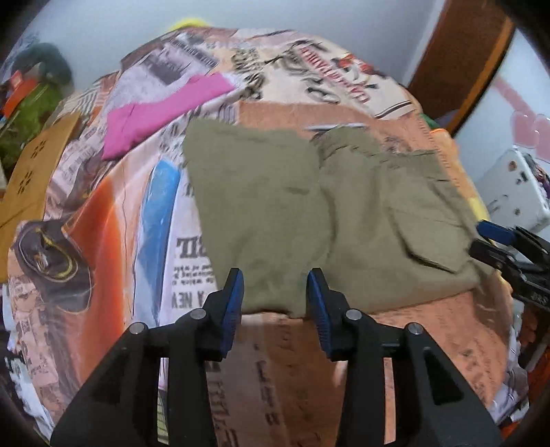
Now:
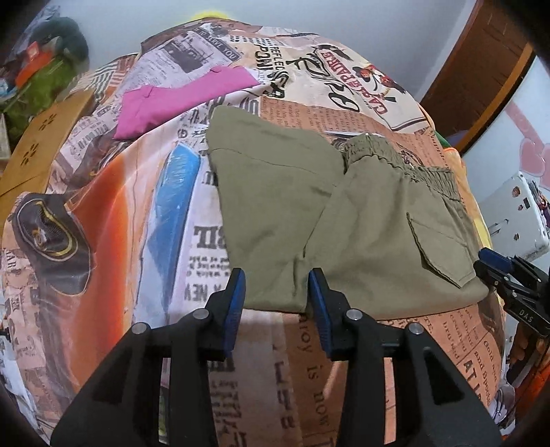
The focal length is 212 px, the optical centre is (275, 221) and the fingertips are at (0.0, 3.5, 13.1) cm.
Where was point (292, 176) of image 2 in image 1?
[268, 178]
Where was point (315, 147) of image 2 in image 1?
[290, 146]
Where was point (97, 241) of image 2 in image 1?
[95, 259]
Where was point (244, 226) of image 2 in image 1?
[224, 232]
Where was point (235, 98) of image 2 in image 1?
[213, 106]
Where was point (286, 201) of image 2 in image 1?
[263, 204]
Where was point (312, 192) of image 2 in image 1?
[289, 192]
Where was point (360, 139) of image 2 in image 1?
[334, 132]
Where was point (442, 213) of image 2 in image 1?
[428, 197]
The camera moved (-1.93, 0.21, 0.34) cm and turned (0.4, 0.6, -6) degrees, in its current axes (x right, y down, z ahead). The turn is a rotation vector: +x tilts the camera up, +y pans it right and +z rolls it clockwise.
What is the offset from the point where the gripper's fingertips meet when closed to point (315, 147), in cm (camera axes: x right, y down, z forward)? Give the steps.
In image 1: (290, 146)
Lens distortion: small
Corrected for the turn = (290, 146) rotated by (-0.4, -0.6, 6) degrees = (295, 150)
Shift in x = 295 - 315 = -20 px
Pixels from centre = 295 - 275 = 20 px
Depth = (focal length * move right - pixels from centre * move ahead) / shift = (212 * (-1.93) - 20 * 0.34) / (-20) = (-409.16 - 6.8) / (-20) = -415.96 / (-20) = 20.8 cm
Right of the camera: about 4.1 cm
Down from the camera: about -7.7 cm
Offset = (right, down, depth) - fingertips = (4.1, -7.7, 20.8) - (0.0, 3.5, 13.1) = (4.1, -11.2, 7.7) cm
Would closing now pinch that exact spot? no
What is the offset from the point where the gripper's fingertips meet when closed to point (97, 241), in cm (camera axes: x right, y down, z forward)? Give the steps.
In image 1: (95, 259)
Lens distortion: too large to triangulate
Estimated depth: about 16.4 cm
Right of the camera: about -18.9 cm
Down from the camera: about 2.1 cm
Offset = (right, down, depth) - fingertips = (-18.9, 2.1, 16.4) - (0.0, 3.5, 13.1) = (-18.9, -1.4, 3.3) cm
Would closing now pinch that exact spot? no
